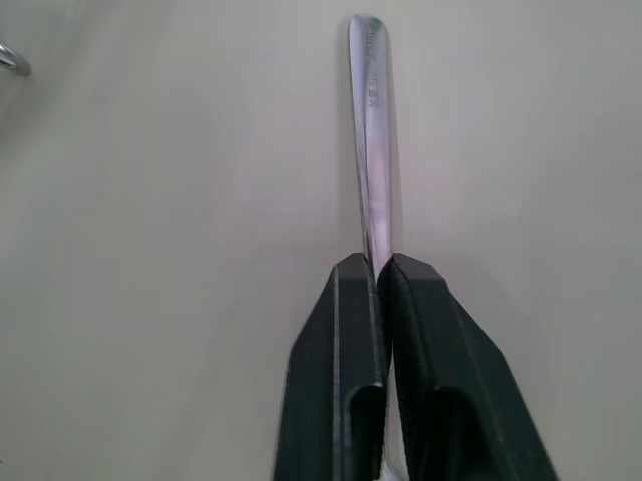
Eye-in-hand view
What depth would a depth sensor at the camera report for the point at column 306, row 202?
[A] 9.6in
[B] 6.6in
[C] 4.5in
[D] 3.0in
C
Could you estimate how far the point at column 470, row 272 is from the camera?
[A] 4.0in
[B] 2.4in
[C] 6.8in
A
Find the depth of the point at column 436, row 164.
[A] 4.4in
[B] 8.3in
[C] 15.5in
A
